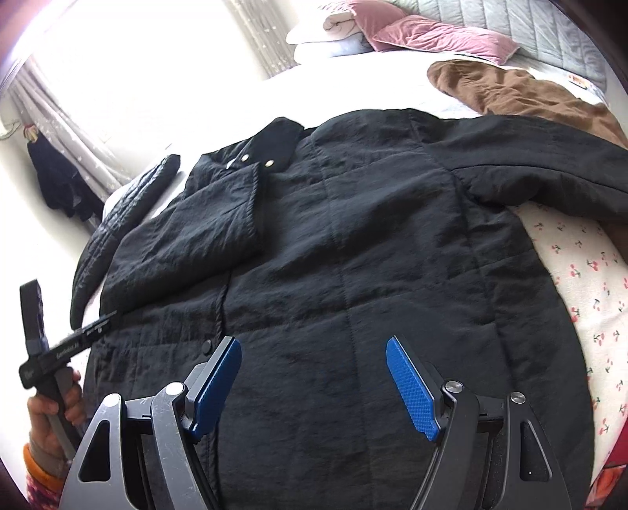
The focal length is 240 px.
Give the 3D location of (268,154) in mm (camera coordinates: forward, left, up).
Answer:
(332, 71, 183)

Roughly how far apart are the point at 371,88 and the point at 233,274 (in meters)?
0.580

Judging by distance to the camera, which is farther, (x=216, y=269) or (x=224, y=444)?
(x=216, y=269)

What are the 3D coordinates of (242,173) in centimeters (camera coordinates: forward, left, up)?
(29.7, 9.7, 13.7)

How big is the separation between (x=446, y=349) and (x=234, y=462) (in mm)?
168

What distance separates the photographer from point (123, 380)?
213mm

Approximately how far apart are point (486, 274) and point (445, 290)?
3.5 cm

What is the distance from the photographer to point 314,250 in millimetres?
209

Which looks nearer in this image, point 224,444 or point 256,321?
point 224,444

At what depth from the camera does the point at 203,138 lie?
759 mm

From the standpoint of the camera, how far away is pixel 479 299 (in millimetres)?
136

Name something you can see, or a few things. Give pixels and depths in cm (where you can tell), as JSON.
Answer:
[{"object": "cherry-print sheet", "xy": [588, 282]}, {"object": "snap placket", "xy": [207, 346], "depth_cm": 20.3}, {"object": "brown garment", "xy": [522, 94]}]

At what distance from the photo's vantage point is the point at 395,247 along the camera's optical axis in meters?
0.187

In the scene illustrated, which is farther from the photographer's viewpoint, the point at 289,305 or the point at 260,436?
the point at 289,305

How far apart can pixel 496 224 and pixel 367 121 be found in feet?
0.721

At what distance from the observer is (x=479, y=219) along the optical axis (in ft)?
0.535

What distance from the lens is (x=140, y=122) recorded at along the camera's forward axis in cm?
145.6

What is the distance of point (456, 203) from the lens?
6.93 inches
